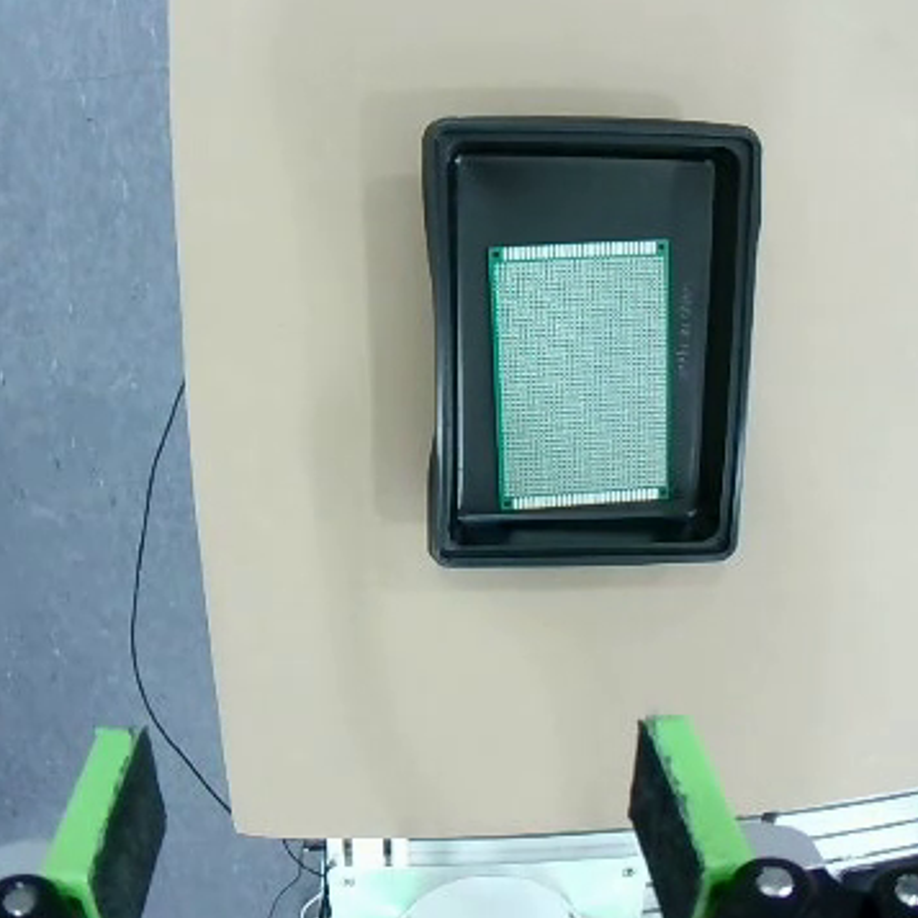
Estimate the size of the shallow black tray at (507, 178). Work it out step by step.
Actual size ≈ 18.8 cm
Opposite edges: (591, 119), (591, 561)
Size in the image = 561 − 119 = 442 px
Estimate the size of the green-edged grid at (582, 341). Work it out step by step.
Actual size ≈ 12.0 cm
Opposite edges: (578, 242), (591, 504)
Size in the image = √((591 − 578)² + (504 − 242)²) = 262 px
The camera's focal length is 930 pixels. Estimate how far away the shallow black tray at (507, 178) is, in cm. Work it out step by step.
Distance = focal length × actual size / size in the image = 930 × 18.8 / 442 = 39.6 cm
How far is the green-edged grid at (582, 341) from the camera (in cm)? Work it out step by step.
Distance = focal length × actual size / size in the image = 930 × 12.0 / 262 = 42.6 cm
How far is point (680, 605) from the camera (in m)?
0.44
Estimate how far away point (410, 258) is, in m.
0.40
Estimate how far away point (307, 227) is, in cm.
39.1
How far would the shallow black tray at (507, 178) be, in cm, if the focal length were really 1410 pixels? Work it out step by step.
Distance = focal length × actual size / size in the image = 1410 × 18.8 / 442 = 60.0 cm
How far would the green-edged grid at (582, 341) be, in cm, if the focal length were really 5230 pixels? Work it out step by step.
Distance = focal length × actual size / size in the image = 5230 × 12.0 / 262 = 239.5 cm
